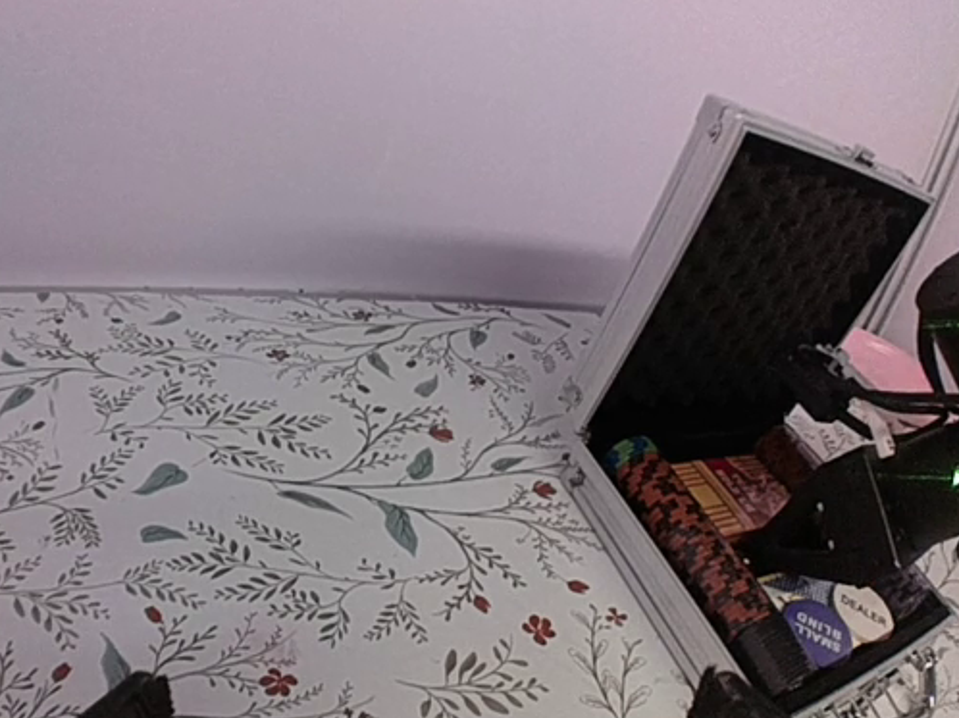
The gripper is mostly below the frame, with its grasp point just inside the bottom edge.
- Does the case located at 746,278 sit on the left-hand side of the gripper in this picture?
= no
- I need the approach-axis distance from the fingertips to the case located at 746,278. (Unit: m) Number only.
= 0.276
